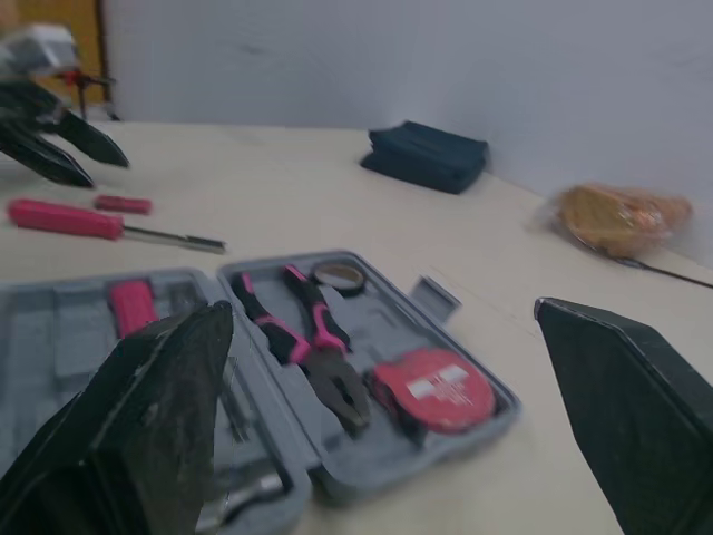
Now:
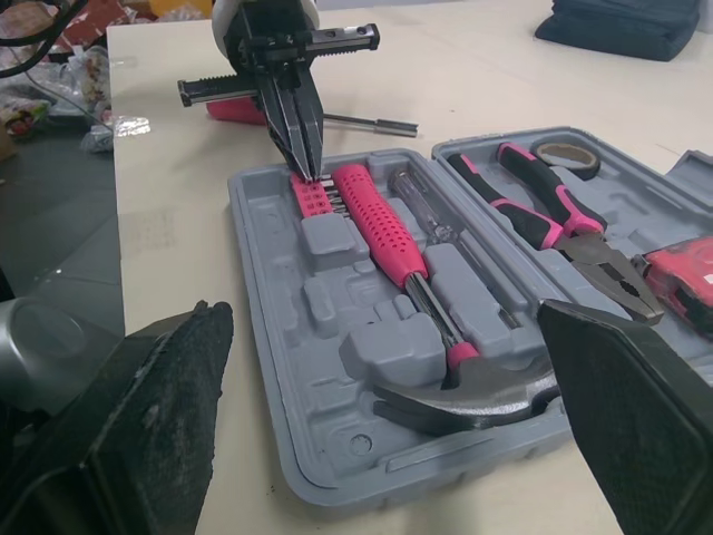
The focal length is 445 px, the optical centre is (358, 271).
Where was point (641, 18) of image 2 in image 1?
[436, 160]
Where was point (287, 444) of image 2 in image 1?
out of view
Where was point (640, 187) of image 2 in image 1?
[391, 306]
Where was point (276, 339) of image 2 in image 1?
out of view
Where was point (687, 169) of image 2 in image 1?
[422, 292]
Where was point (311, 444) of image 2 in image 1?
out of view
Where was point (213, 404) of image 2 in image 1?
on the gripper
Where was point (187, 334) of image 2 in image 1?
on the gripper
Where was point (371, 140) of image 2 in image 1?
[175, 255]
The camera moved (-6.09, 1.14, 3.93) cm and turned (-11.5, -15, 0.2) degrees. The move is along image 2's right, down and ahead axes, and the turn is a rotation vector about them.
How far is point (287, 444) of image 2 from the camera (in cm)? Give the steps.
In image 1: out of view, so can't triangulate
Depth by eye ≈ 13.6 cm
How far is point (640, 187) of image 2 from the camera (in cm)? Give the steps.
In image 1: (391, 306)
Lens distortion: small
With the camera's turn undone = (391, 306) rotated by (11.5, 15, -0.2) degrees = (514, 215)
Disparity in x = 514 − 640 = -126 px
Pixels from centre = 514 − 358 = 156 px
Depth = (focal length × move right − pixels from centre × move ahead) / disparity = (445 × (-6.09) − 156 × 3.93) / (-126) = (-2710.05 − 613.08) / (-126) = -3323.13 / (-126) = 26.4 cm
